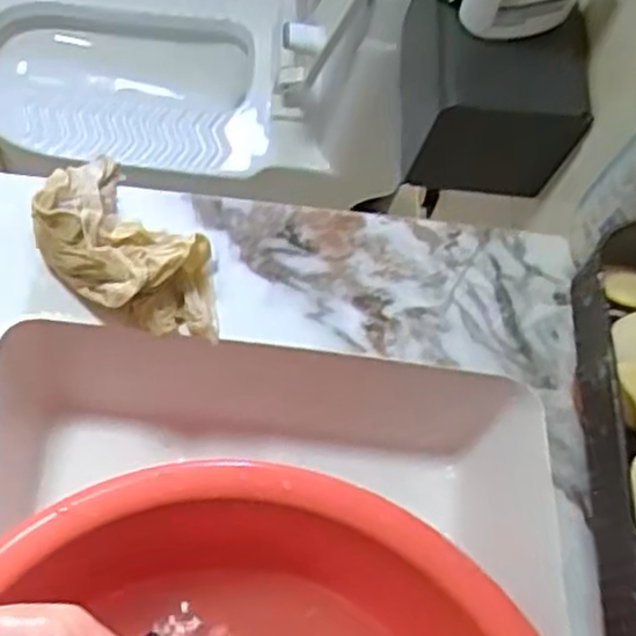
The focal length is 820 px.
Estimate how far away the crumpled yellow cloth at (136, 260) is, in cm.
46.4
